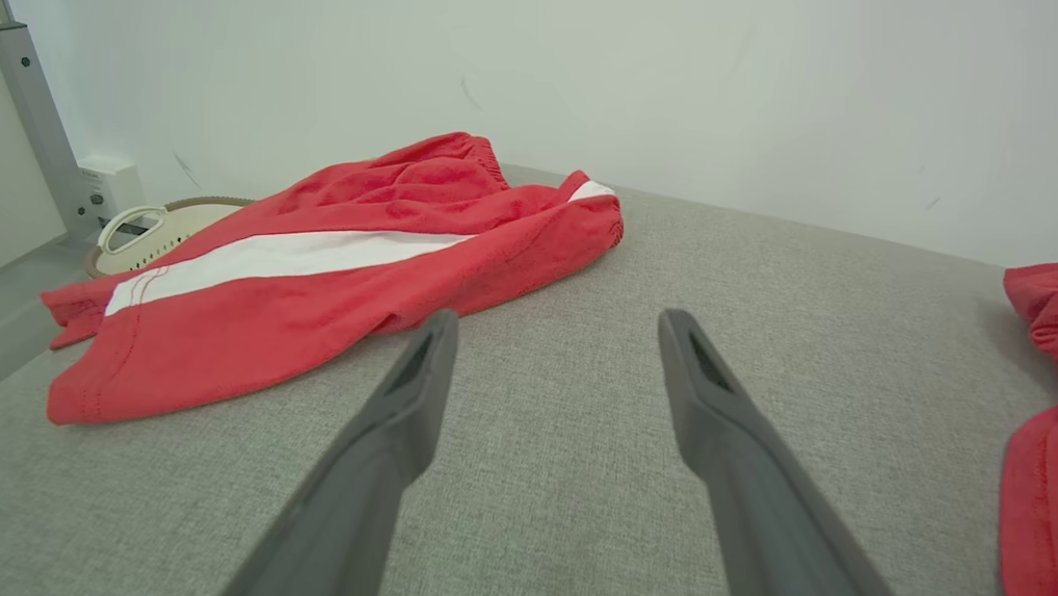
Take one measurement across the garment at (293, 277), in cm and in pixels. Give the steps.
Real size ~ 27.7 cm
Edge pixels: (86, 352), (583, 174)
Size in pixels = sqrt((583 - 86)**2 + (352 - 174)**2) = 528 px
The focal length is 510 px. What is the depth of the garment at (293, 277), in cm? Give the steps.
Distance = focal length * real size / size in pixels = 510 * 27.7 / 528 = 26.8 cm
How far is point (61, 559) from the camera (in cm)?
15.8
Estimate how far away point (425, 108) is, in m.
0.631
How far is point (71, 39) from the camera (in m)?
0.687
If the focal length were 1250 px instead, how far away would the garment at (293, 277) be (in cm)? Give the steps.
Distance = focal length * real size / size in pixels = 1250 * 27.7 / 528 = 65.6 cm
